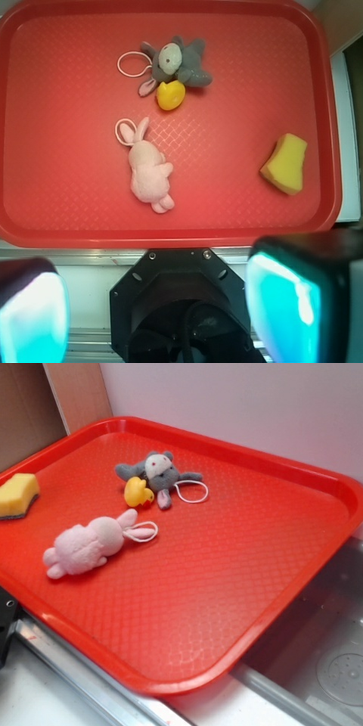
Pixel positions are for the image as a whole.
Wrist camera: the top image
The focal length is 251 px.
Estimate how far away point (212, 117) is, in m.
0.287
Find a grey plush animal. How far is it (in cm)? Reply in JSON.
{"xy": [179, 61], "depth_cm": 25.4}
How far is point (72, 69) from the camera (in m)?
0.287
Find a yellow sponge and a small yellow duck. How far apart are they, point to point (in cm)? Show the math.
Yellow sponge: pixel (286, 163), depth ≈ 26.7 cm
Small yellow duck: pixel (169, 95), depth ≈ 26.4 cm
Gap in the image plane ≈ 14.6 cm
Depth gap = 26.7 - 26.4 = 0.3 cm
Total distance = √(gap in the image plane² + depth gap²) = √(14.6² + 0.3²) = 14.6 cm
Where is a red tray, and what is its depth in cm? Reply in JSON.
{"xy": [50, 151], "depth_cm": 28.2}
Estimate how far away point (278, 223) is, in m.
0.283
